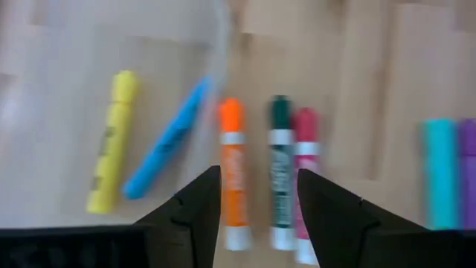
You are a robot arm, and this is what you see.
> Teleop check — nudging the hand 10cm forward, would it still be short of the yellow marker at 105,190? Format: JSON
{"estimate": false}
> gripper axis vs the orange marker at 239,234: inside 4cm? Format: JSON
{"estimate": false}
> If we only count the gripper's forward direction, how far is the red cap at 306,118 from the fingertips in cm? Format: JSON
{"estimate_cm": 8.8}
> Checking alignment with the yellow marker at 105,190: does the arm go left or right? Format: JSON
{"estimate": "left"}
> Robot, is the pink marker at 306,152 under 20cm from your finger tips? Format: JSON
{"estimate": true}
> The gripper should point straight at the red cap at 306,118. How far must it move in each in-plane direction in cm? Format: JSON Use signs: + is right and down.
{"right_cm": 4.3, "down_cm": -0.3}
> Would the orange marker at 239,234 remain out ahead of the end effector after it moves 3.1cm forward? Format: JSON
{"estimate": true}
